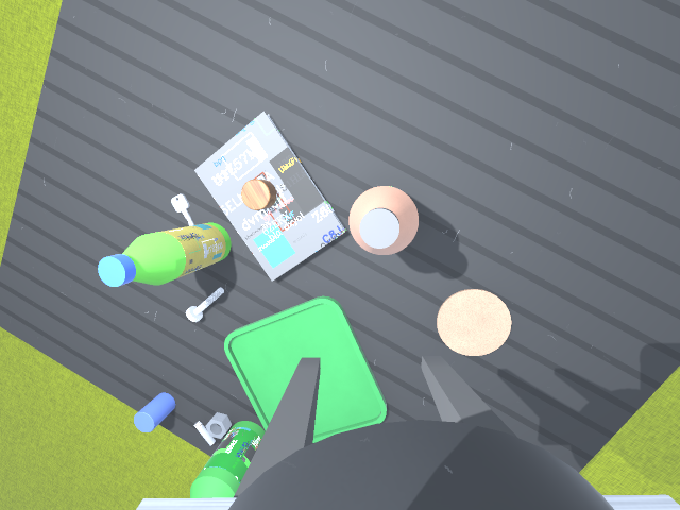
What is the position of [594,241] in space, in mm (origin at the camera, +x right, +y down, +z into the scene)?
(305, -16, 398)

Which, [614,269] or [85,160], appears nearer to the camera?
[614,269]

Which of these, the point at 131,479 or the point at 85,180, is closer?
the point at 85,180

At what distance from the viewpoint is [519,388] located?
0.449 m

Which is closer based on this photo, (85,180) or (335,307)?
(335,307)

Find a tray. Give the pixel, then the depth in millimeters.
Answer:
(304, 335), 486 millimeters

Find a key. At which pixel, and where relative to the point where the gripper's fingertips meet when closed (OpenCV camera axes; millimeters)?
(182,207), offset (-240, -110, 353)

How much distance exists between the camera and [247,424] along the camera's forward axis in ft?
1.738

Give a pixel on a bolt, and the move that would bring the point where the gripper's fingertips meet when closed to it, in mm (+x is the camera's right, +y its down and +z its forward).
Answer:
(198, 310), offset (-223, 42, 366)

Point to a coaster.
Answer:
(474, 322)

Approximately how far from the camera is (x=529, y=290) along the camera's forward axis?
16.61 inches

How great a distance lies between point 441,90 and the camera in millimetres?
395

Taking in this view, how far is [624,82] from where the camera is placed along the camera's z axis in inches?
14.25

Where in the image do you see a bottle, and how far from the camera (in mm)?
(383, 220), 247 mm

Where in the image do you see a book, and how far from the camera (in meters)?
(294, 204), 0.436 meters

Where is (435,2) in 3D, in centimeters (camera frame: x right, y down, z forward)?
(10.8, -28.8, 37.8)

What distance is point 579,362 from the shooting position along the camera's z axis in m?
0.429

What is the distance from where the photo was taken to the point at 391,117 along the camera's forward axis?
0.410 metres

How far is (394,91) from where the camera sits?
0.404 meters

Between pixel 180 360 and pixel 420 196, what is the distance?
0.452m

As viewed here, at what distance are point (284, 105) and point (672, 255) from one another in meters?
0.500

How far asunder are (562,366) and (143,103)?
2.190 feet

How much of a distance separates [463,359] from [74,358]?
64.2 centimetres
